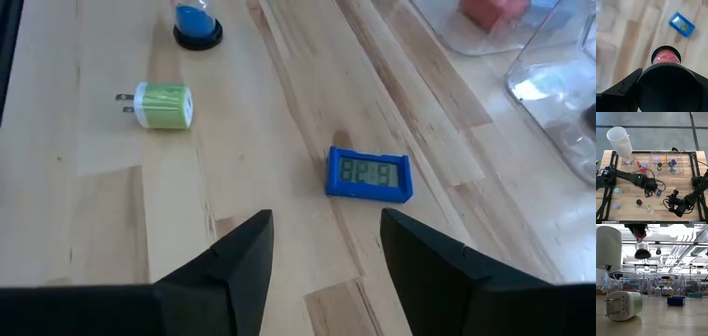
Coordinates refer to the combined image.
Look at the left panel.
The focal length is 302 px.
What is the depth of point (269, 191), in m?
0.222
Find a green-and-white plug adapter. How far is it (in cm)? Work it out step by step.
Position in the image: (160, 106)
Opposite edges: (154, 128), (156, 84)
Span in the image = sqrt((156 - 154)**2 + (128 - 84)**2) = 44 px
Actual span ~ 3.3 cm
Distance from the camera = focal length * actual span / span in the image = 302 * 3.3 / 44 = 22.6 cm
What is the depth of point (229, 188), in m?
0.220
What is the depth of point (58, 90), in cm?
24.5
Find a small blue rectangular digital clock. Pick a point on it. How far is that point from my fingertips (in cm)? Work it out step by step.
Where the fingertips would meet: pixel (333, 219), depth ~ 10.9 cm
Small blue rectangular digital clock: pixel (369, 175), depth ~ 22.5 cm
Forward = object depth - fingertip depth = 22.5 - 10.9 = 11.6 cm
Right of the fingertips ~ 3.8 cm
Down from the fingertips ~ -1.3 cm
Distance = sqrt(forward**2 + right**2 + down**2) = sqrt(11.6**2 + 3.8**2 + (-1.3)**2) = 12.3 cm
